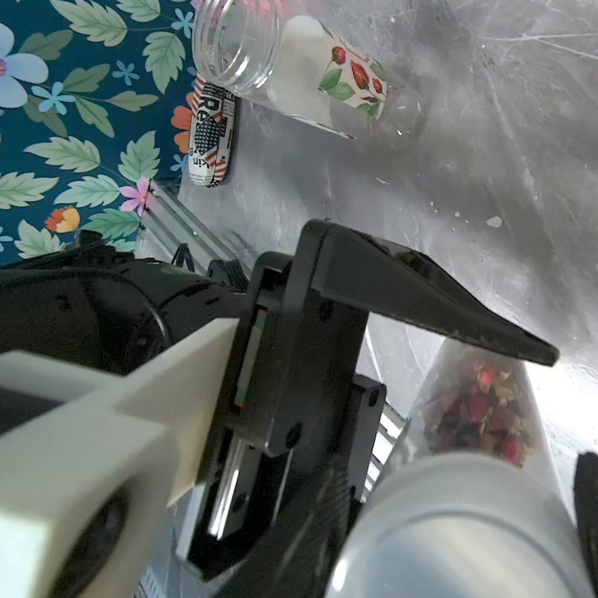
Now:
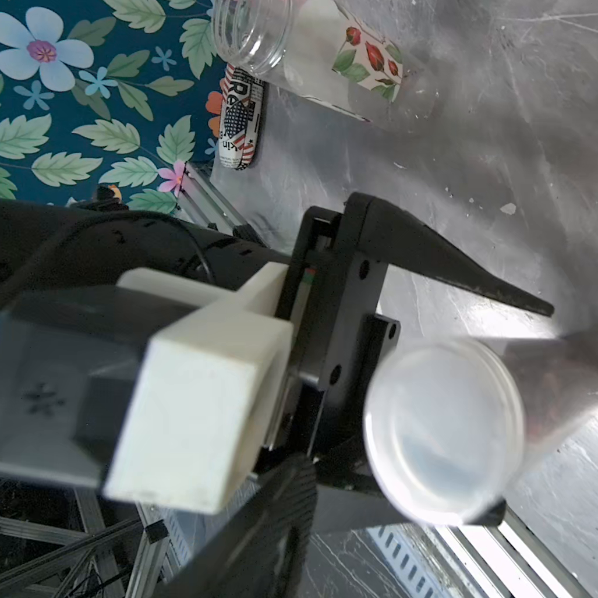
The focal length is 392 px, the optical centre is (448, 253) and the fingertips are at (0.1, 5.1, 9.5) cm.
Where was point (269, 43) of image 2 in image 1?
[255, 64]
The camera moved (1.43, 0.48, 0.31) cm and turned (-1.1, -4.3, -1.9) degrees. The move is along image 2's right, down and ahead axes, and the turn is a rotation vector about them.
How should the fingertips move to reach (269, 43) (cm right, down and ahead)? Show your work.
In image 1: (255, 64)
Lens distortion: small
Without the rotation = (255, 64) rotated by (1.1, 4.3, 1.9) degrees = (295, 55)
Shift in x = 295 - 269 = 26 px
Pixels from centre = 295 - 448 = -153 px
Depth = (focal length · move right - pixels from centre · move ahead) / shift = (392 · 1.43 - (-153) · 0.31) / 26 = (560.56 - (-47.43)) / 26 = 607.99 / 26 = 23.4 cm
Right of the camera ≈ -10.8 cm
Down from the camera ≈ -11.7 cm
Offset = (right, down, depth) - fingertips = (-10.8, -11.7, 23.4) - (0.1, 5.1, 9.5) = (-10.9, -16.8, 13.9) cm
If I closed now, would that point be between the fingertips? no
